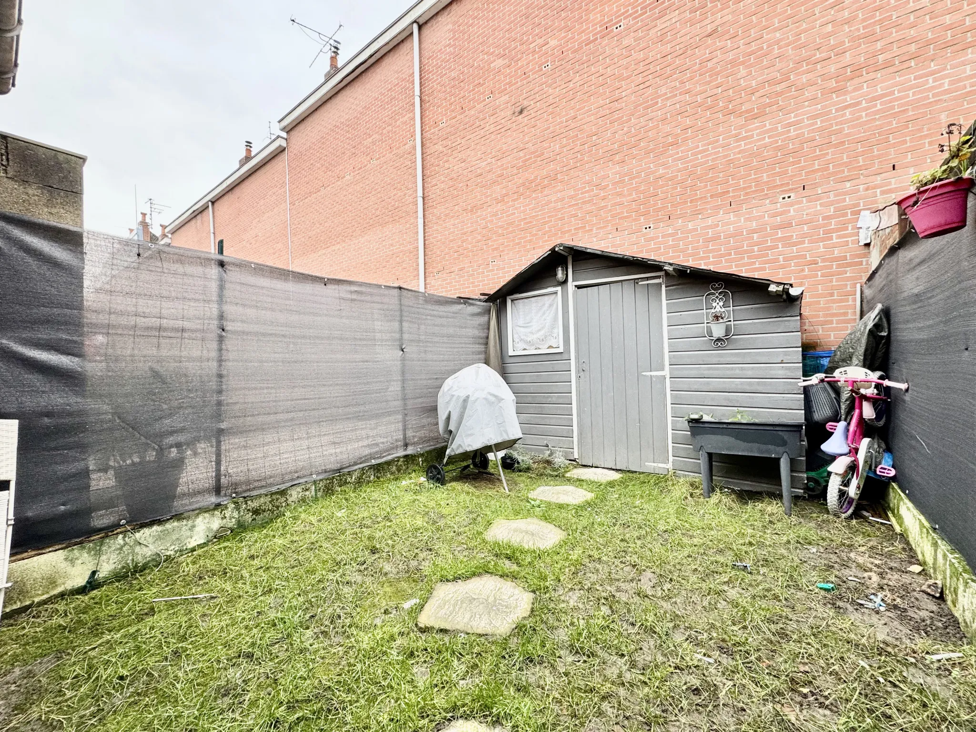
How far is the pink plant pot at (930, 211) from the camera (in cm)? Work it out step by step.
Endpoints: (897, 204), (973, 179)
True size ≈ 35.8 cm
Apparent size = √((973 − 897)² + (204 − 179)²) = 80 px
Focal length ≈ 410 px
Distance = focal length × true size ÷ apparent size = 410 × 35.8 ÷ 80 = 183.5 cm
